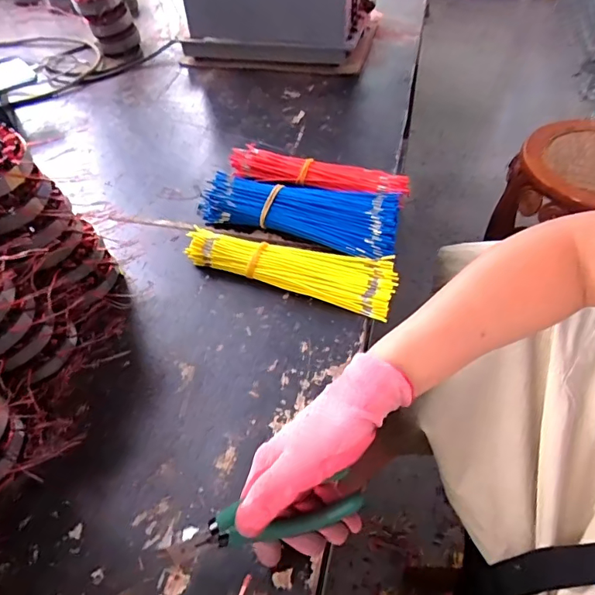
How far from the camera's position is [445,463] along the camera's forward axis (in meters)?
0.491

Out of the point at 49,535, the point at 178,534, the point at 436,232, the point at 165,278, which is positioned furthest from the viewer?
the point at 436,232

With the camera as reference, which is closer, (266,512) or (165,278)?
(266,512)

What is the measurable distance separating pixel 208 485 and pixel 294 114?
59.3cm

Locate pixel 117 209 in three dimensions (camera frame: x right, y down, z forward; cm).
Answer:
(-23.9, -11.7, 62.5)

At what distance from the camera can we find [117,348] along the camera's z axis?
488mm

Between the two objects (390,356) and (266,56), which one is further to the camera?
(266,56)

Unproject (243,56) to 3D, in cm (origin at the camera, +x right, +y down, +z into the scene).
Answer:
(-9.8, -43.7, 85.5)

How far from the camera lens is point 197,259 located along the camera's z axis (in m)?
0.542

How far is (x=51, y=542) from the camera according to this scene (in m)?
0.375

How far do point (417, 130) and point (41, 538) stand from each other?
5.344 ft

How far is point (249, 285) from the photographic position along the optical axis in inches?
20.95

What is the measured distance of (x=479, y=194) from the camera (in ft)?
4.773

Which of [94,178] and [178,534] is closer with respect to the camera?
[178,534]

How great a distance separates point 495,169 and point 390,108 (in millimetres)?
859

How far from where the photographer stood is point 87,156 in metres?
0.723

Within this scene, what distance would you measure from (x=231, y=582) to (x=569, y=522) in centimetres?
30.9

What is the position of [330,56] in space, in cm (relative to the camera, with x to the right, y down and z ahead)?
(5.8, -42.6, 83.2)

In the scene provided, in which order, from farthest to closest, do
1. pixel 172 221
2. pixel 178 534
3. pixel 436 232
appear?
pixel 436 232, pixel 172 221, pixel 178 534

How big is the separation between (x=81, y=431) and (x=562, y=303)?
1.363 ft

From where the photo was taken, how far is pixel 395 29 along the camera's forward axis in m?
0.934

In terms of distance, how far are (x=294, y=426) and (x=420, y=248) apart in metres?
1.007

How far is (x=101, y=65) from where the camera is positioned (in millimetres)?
911
